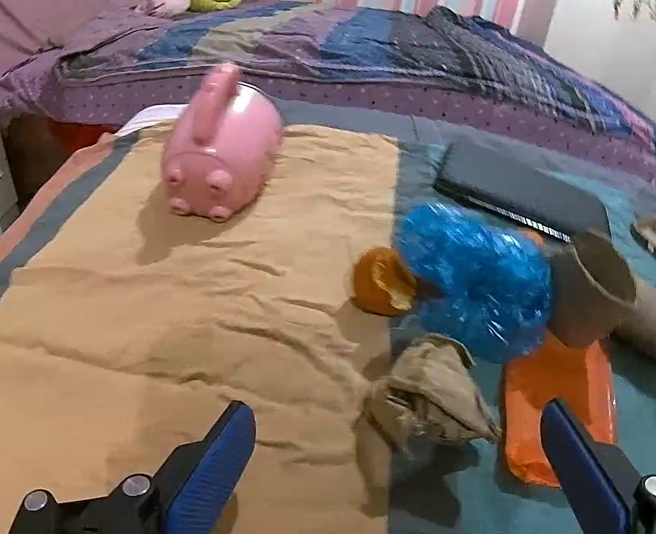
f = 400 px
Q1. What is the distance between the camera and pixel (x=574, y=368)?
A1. 17.7 cm

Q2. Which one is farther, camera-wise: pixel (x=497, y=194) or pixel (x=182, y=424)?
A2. Pixel (x=497, y=194)

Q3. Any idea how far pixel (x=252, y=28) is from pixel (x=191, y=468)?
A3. 105.9 cm

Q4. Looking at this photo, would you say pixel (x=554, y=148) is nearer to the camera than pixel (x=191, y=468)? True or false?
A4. False

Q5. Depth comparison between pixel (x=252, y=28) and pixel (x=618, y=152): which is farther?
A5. Pixel (x=252, y=28)

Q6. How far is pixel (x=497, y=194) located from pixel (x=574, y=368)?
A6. 14.9 cm

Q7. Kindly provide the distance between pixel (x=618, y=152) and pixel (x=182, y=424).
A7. 100.4 cm

